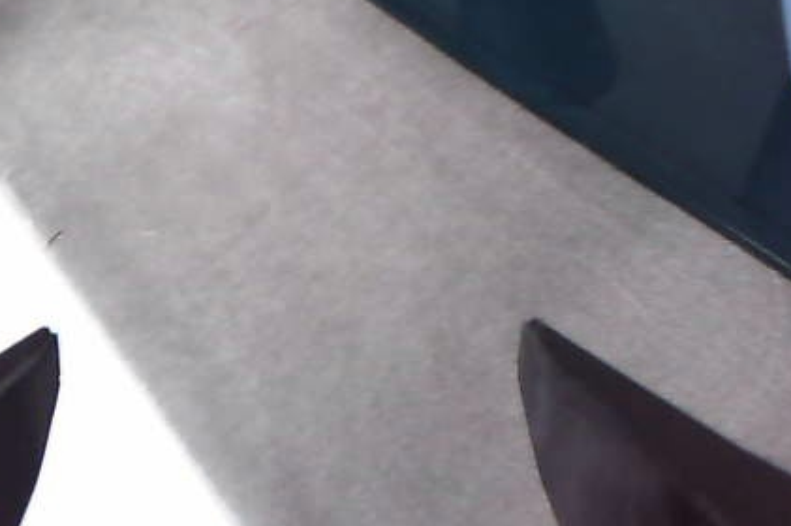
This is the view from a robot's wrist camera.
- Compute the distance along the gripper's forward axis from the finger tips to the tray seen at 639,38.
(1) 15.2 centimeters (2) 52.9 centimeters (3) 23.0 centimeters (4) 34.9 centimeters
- 3
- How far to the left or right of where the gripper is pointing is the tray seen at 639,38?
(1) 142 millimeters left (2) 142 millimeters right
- 2
